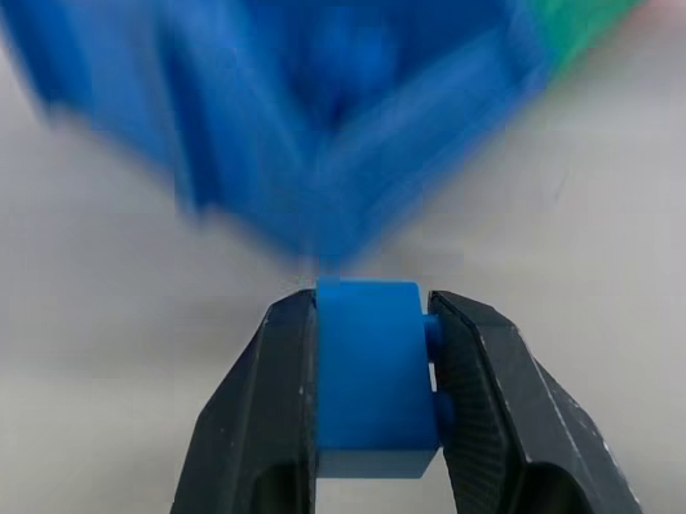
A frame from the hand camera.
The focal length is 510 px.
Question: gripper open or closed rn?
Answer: It's closed on a blue block.

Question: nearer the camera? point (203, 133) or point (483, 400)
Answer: Point (483, 400).

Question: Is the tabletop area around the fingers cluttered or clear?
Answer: It's clear, just bare light grey surface.

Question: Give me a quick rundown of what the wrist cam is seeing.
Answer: Two dark gripper fingers are holding a blue block with small studs on its right side, over a plain light grey surface. Beyond it is a larger blue object, blurred, with a bit of green at the upper right.

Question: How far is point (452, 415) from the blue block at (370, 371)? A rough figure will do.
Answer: Approx. 15 mm.

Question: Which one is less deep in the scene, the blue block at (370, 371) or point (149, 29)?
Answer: The blue block at (370, 371).

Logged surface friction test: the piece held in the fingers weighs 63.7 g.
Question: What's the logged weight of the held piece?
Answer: It's logged at 63.7 g.

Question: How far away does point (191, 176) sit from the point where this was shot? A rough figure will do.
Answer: Approx. 140 mm.

